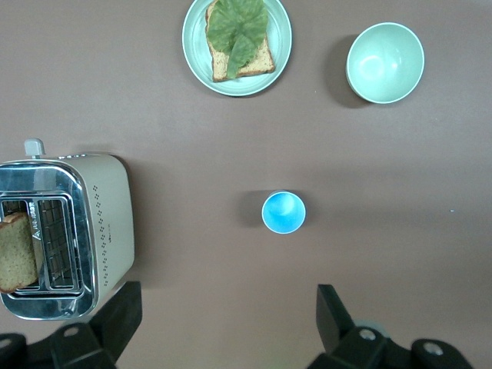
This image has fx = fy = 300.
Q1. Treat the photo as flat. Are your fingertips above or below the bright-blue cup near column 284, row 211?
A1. Below.

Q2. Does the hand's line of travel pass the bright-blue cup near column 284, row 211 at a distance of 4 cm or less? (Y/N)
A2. N.

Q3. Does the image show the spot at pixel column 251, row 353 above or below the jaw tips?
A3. Below.

